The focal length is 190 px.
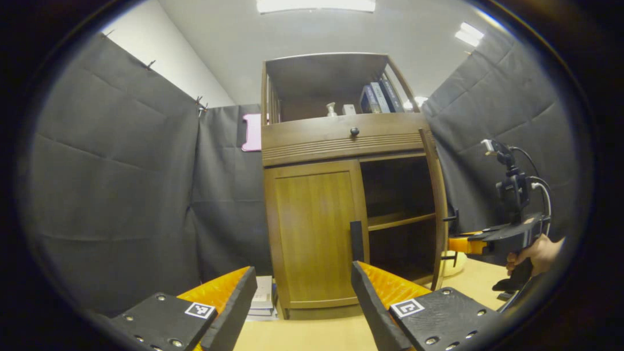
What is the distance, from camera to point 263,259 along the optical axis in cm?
105.6

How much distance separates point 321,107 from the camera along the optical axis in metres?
0.97

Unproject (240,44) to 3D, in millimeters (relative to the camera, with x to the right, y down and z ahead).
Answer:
(-790, -1727, 1480)

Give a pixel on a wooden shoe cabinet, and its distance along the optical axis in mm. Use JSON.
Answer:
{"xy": [336, 140], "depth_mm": 566}

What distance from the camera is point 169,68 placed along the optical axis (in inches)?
40.01

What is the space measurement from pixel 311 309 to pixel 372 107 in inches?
37.49

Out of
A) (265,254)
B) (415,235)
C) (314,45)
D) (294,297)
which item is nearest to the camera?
(294,297)

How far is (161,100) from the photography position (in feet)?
2.65

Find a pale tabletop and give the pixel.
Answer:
(302,342)

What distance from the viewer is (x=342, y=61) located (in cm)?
72.1

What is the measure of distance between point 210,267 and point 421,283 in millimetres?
1188

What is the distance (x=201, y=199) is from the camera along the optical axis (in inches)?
40.94

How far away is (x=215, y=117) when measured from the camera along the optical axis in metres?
1.28

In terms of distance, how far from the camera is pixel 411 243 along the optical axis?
78.7 centimetres

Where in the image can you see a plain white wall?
(164, 48)

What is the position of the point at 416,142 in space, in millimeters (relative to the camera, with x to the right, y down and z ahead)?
(354, -127, 544)

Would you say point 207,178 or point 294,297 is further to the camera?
point 207,178

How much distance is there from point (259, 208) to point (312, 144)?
2.451 ft

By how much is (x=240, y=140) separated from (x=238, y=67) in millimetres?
1458

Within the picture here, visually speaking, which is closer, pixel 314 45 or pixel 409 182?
pixel 409 182
